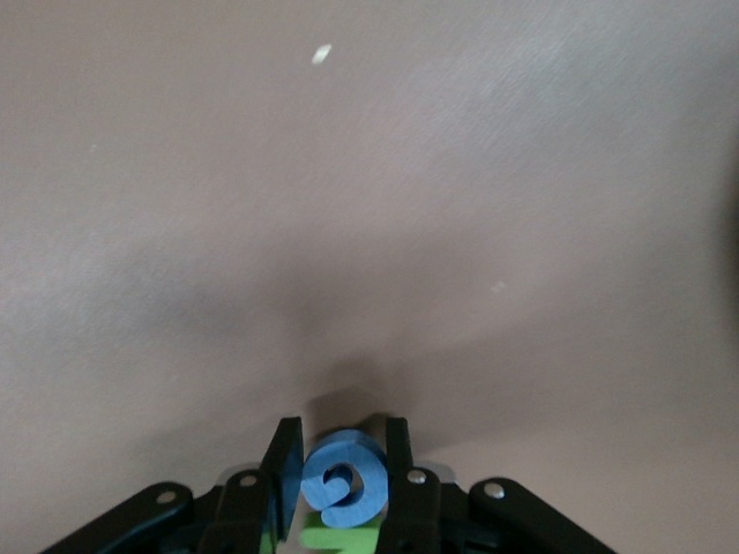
1. What's the depth to the green letter at [341, 537], in centimeters?
I'd estimate 16.2 centimetres.
2. how far is it the round blue letter at [343, 477] to the green letter at [341, 537]
(in centimeters)
Approximately 2.9 centimetres.
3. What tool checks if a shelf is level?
a spirit level
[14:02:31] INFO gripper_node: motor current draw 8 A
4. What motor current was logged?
8 A
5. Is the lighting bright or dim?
fairly dim, with soft shadows
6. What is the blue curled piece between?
the black gripper fingers
7. Tell me how far it is between the spot at pixel [342, 19] and the spot at pixel [56, 414]. (in centimeters)
Around 17.9 centimetres, point to point.
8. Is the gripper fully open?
no, closed on an object
